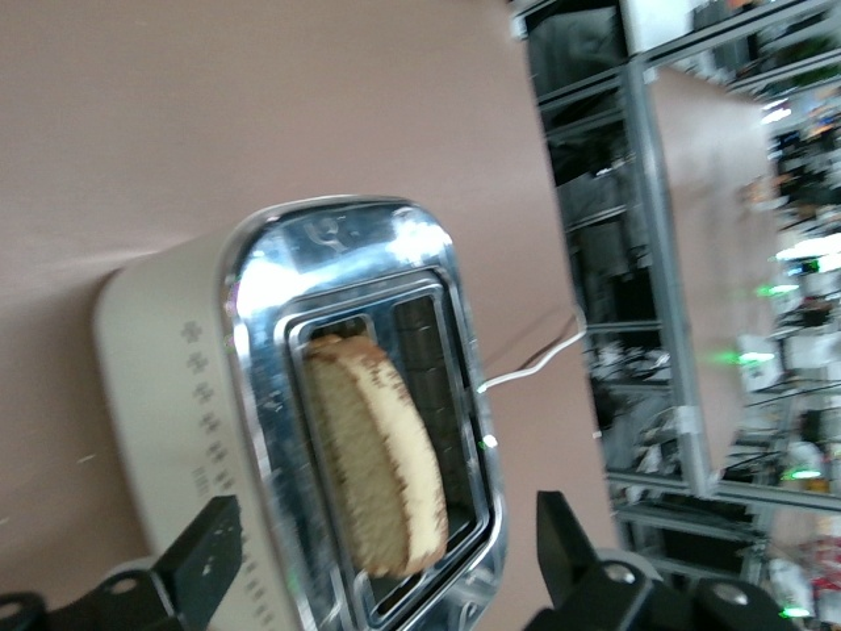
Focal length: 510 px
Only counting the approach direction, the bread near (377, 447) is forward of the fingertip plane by 38 mm.
